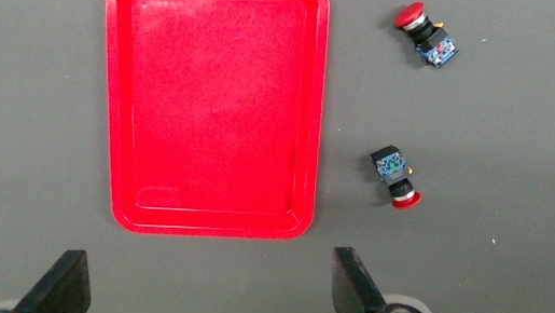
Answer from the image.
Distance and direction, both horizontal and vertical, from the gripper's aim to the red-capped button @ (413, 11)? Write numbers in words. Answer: right by twenty-two centimetres, up by sixteen centimetres
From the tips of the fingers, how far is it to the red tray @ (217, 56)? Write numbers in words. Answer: thirty-nine centimetres
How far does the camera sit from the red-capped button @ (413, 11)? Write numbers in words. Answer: forty-nine centimetres
